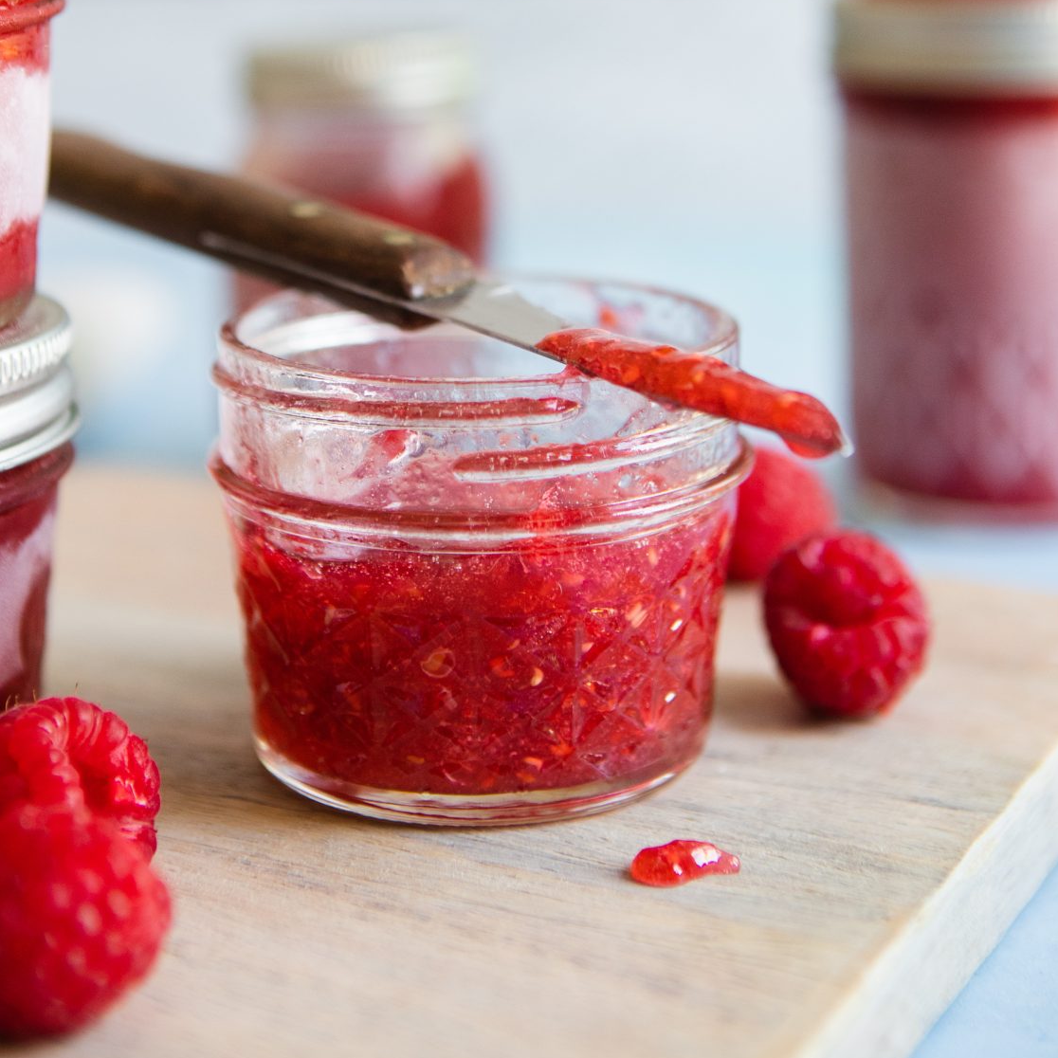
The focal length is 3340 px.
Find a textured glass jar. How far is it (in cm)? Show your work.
Position in the image: (472, 559)
Edge pixels: (247, 314), (670, 773)
Span in pixels = sqrt((670 - 247)^2 + (773 - 314)^2) = 624 px
Actual span: about 8.9 cm
Distance from the camera = focal length * actual span / span in pixels = 3340 * 8.9 / 624 = 47.6 cm
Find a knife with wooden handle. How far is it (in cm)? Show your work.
Position in the image: (399, 280)
Edge pixels: (55, 157), (847, 443)
Span in pixels = sqrt((847 - 55)^2 + (443 - 157)^2) = 842 px
Actual span: about 12.6 cm
Distance from the camera = focal length * actual span / span in pixels = 3340 * 12.6 / 842 = 50.0 cm
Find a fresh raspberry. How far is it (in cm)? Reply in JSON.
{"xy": [47, 920], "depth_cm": 41.6}
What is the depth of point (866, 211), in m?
0.645
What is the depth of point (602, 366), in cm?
47.9
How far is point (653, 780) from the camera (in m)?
0.486
